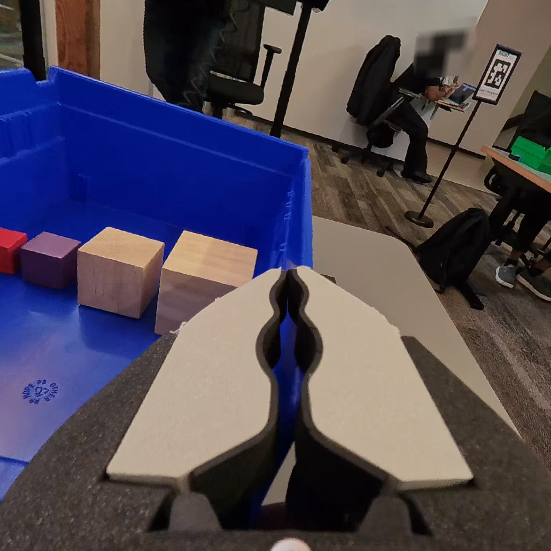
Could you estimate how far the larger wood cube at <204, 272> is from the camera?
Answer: 22.4 centimeters.
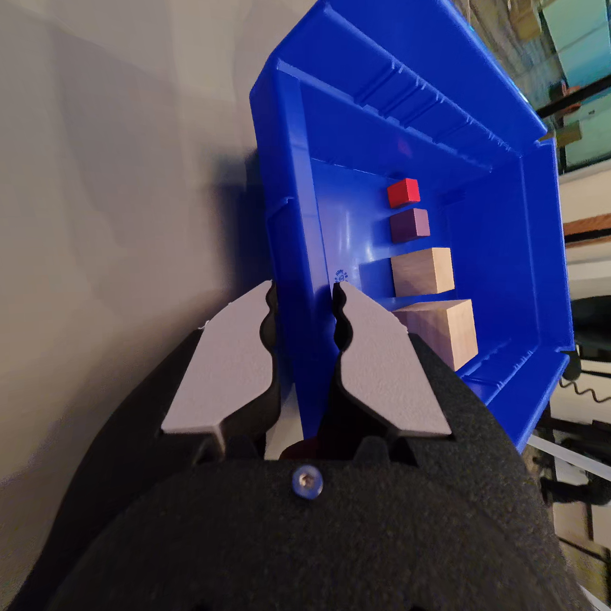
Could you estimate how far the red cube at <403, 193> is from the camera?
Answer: 23.3 centimeters.
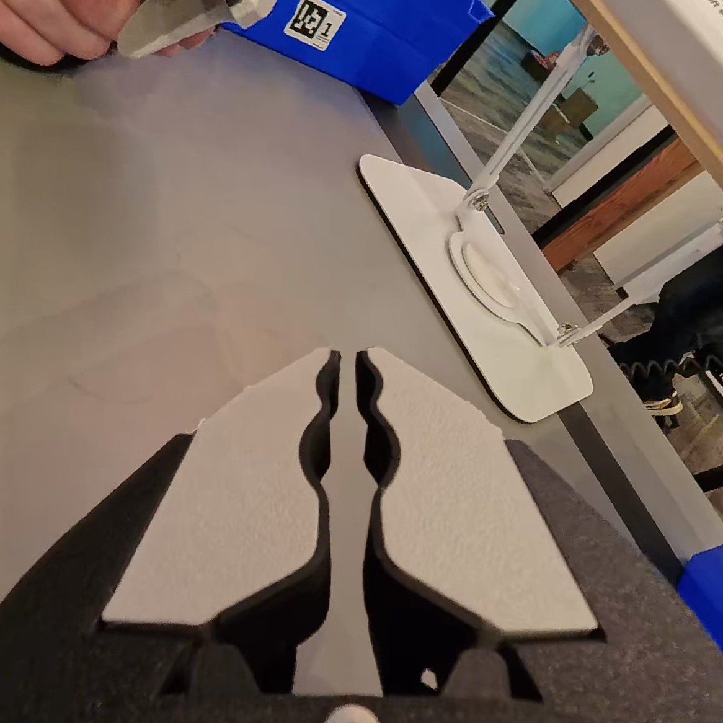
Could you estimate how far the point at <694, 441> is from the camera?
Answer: 303.6 centimeters.
